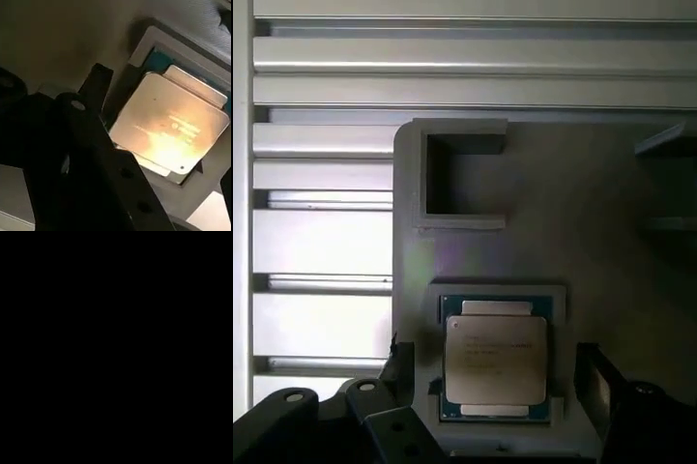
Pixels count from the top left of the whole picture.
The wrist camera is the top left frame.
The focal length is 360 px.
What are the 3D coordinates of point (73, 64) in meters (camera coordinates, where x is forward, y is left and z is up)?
(0.157, 0.018, 0.022)

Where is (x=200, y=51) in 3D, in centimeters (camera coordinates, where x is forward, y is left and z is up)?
(14.3, -3.4, 2.6)

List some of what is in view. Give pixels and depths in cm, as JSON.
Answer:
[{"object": "lit cpu", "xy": [169, 123], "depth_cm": 14.9}]

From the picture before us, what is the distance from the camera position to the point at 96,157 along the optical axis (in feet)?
0.294

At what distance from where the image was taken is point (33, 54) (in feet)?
0.513

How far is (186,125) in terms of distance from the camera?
14.8 cm

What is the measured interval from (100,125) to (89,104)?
0.044 feet

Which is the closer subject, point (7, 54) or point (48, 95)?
point (48, 95)

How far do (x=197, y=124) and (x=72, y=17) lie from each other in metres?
0.067

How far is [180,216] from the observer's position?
19.3 cm

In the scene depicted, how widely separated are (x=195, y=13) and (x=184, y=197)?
0.094 meters

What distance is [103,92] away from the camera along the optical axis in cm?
12.9

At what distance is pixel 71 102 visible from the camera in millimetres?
116

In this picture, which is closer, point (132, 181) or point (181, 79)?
point (132, 181)

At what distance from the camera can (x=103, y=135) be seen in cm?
10.2

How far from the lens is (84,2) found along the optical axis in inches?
5.67

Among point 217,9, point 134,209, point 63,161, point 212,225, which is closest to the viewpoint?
point 134,209

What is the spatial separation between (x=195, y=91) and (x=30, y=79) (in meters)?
0.072
